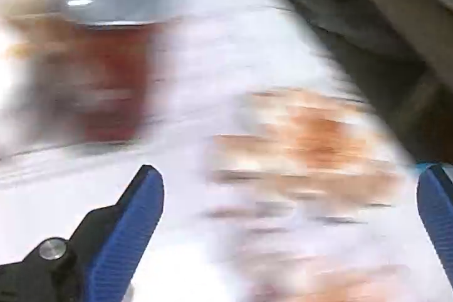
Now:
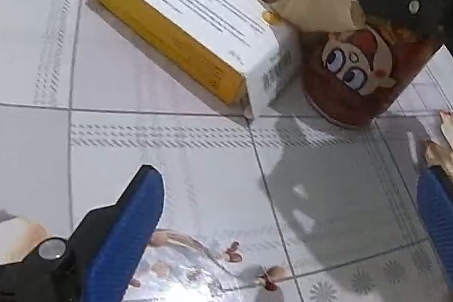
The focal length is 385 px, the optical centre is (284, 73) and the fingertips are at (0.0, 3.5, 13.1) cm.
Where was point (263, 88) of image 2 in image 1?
[7, 127]
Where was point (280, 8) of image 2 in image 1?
[31, 37]
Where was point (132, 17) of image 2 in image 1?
out of view
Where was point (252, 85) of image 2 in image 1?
out of view
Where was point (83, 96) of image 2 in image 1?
out of view
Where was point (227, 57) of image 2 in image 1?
out of view
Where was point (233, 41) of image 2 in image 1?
out of view
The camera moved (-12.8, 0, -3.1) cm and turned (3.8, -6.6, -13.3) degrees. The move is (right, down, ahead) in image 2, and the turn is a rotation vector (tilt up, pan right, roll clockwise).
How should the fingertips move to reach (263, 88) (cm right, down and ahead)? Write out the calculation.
Same point in image 1: (7, 127)
Lens distortion: too large to triangulate
Depth ≈ 22.0 cm
Right of the camera = (x − centre x) × depth ÷ focal length = (263 − 284) × 22.0 ÷ 385 = -1.2 cm
Down from the camera = (y − centre y) × depth ÷ focal length = (88 − 73) × 22.0 ÷ 385 = 0.9 cm
Offset = (right, down, depth) − fingertips = (-1.2, 0.9, 22.0) − (0.0, 3.5, 13.1) = (-1.2, -2.6, 8.9) cm
Would the fingertips close on that exact spot? no
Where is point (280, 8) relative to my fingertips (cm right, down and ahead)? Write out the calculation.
Same point in image 1: (31, 37)
Lens distortion: too large to triangulate
Depth ≈ 24.6 cm
Right of the camera = (x − centre x) × depth ÷ focal length = (280 − 284) × 24.6 ÷ 385 = -0.3 cm
Down from the camera = (y − centre y) × depth ÷ focal length = (8 − 73) × 24.6 ÷ 385 = -4.2 cm
Offset = (right, down, depth) − fingertips = (-0.3, -4.2, 24.6) − (0.0, 3.5, 13.1) = (-0.3, -7.7, 11.5) cm
Would the fingertips close on that exact spot? no
